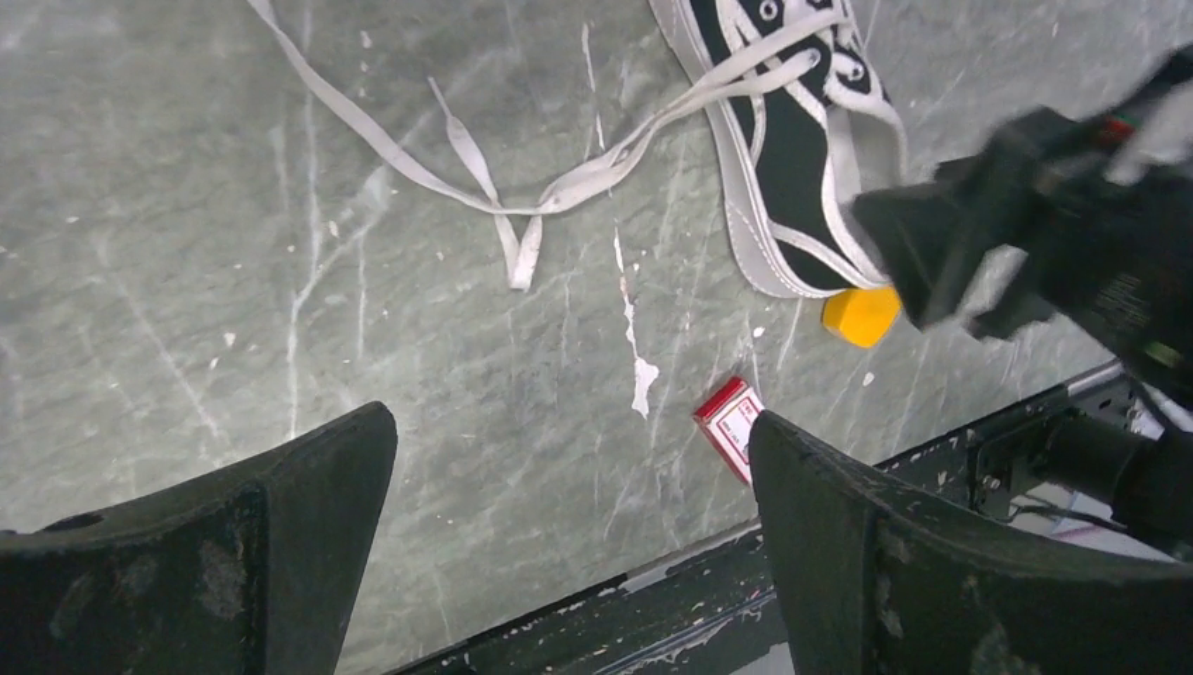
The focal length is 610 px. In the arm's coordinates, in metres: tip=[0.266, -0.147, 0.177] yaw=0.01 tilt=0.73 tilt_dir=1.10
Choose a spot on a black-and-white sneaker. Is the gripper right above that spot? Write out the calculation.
Black-and-white sneaker: at (809, 134)
Spot straight below the gripper: (453, 296)
Gap right in the image ≈ 0.150 m
Gap up in the image ≈ 0.078 m
Image right, in the arm's axes = (cos(yaw), sin(yaw)) = (cos(0.01), sin(0.01)) = (1.000, 0.010)
Image up, in the arm's axes = (-sin(yaw), cos(yaw)) = (-0.010, 1.000)
Move = gap right × image right + gap up × image up = 0.150 × (1.000, 0.010) + 0.078 × (-0.010, 1.000) = (0.149, 0.080) m
Target = tip + move = (0.266, -0.147) + (0.149, 0.080) = (0.415, -0.067) m
Length of the move = √(0.149² + 0.080²) = 0.169 m
Lined up (within 0.02 m)? 0.169 ≥ 0.02, so no
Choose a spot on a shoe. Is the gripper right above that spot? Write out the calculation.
Shoe: at (760, 73)
Spot straight below the gripper: (453, 296)
Gap right in the image ≈ 0.131 m
Gap up in the image ≈ 0.104 m
Image right, in the arm's axes = (cos(yaw), sin(yaw)) = (cos(0.01), sin(0.01)) = (1.000, 0.010)
Image up, in the arm's axes = (-sin(yaw), cos(yaw)) = (-0.010, 1.000)
Move = gap right × image right + gap up × image up = 0.131 × (1.000, 0.010) + 0.104 × (-0.010, 1.000) = (0.130, 0.105) m
Target = tip + move = (0.266, -0.147) + (0.130, 0.105) = (0.396, -0.042) m
Length of the move = √(0.130² + 0.105²) = 0.167 m
Lined up (within 0.02 m)? 0.167 ≥ 0.02, so no
